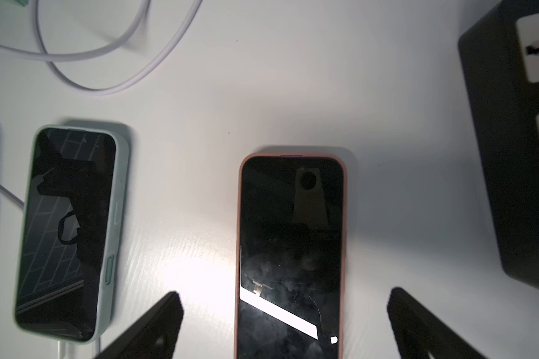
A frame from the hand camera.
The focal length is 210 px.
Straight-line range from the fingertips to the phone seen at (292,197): 0.066m.
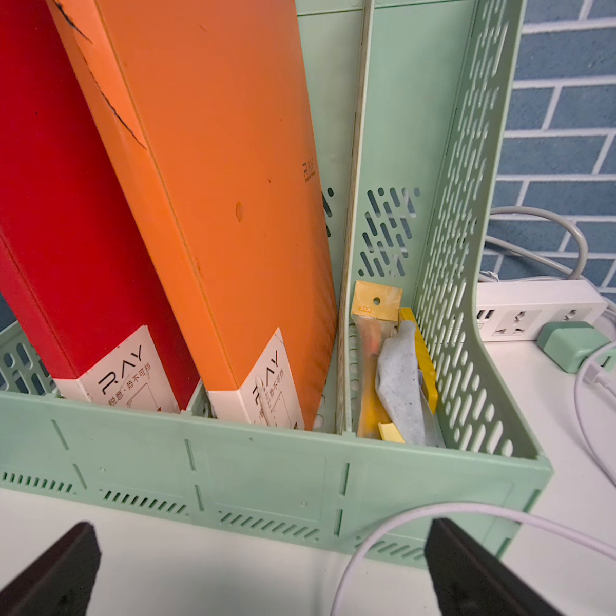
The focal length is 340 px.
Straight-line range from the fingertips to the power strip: 0.344m.
